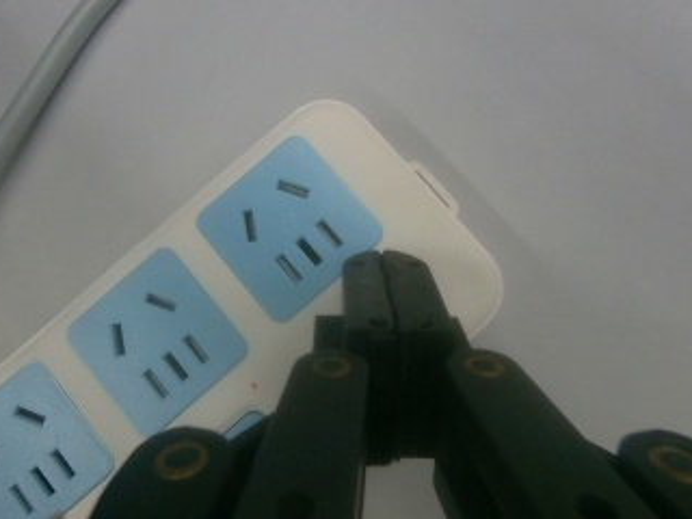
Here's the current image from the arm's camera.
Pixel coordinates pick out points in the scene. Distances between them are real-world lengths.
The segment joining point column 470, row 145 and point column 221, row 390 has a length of 0.099 meters.
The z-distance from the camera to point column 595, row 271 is 0.138 meters.
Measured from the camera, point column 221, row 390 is 0.110 meters away.
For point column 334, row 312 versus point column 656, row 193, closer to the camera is point column 334, row 312.
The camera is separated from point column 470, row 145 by 0.143 meters.
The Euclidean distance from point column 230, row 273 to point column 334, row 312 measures 0.028 meters.
